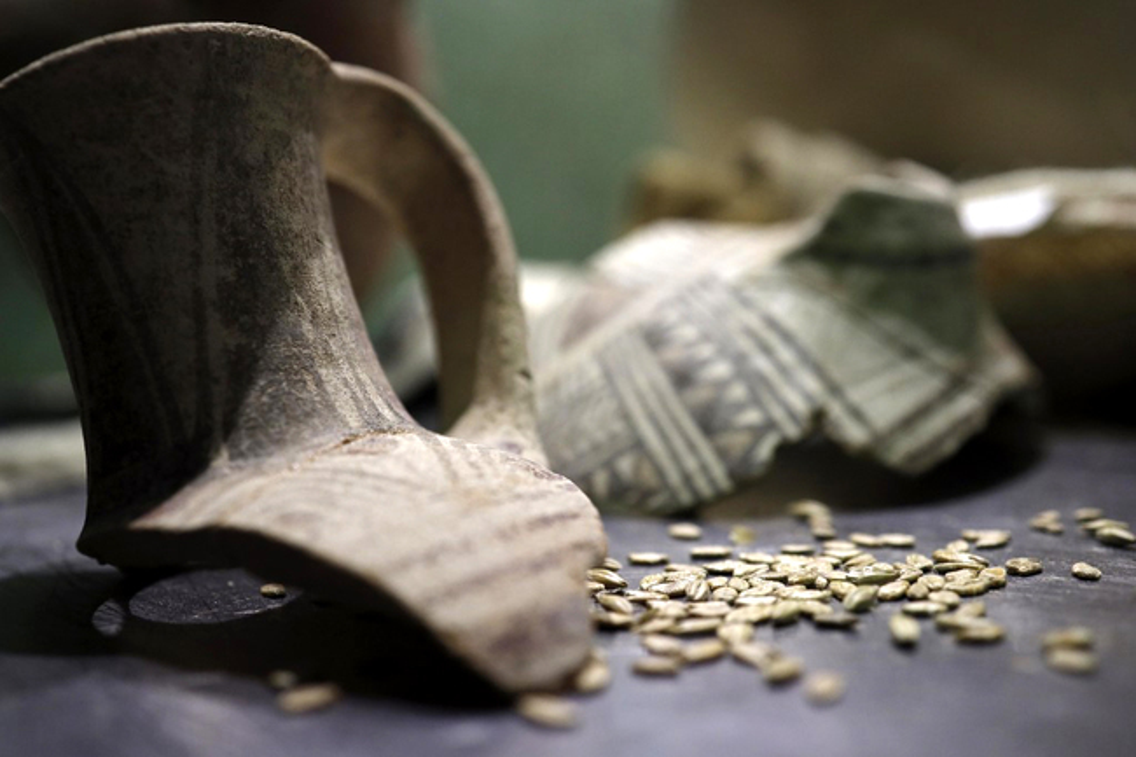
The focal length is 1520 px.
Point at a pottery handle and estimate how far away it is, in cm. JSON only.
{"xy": [443, 245], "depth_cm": 29.7}
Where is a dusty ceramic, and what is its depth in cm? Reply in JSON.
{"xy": [771, 350], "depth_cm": 32.3}
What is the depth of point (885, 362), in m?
0.33
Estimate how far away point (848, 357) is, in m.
0.32
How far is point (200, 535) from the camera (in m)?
0.23
